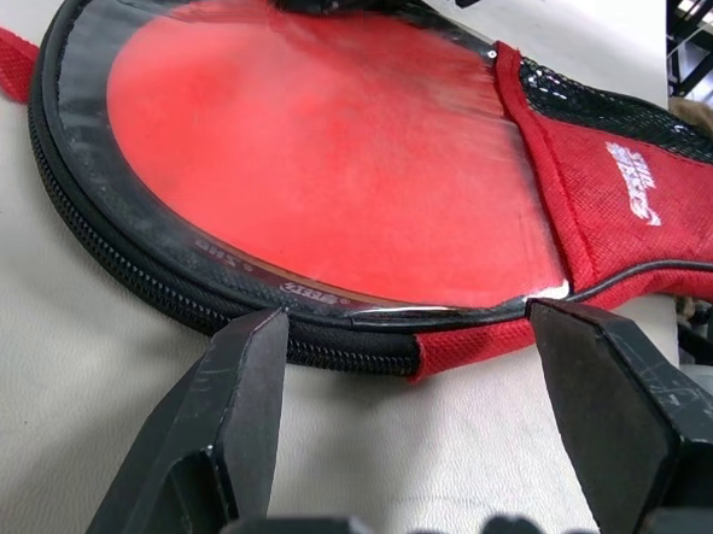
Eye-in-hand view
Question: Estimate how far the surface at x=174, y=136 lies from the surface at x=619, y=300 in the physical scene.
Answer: 0.144 meters

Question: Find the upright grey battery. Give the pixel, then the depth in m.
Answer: not in this picture

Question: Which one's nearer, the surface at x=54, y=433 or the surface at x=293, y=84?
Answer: the surface at x=54, y=433

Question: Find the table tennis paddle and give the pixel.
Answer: x=326, y=144

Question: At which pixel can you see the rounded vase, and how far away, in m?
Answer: no rounded vase in view

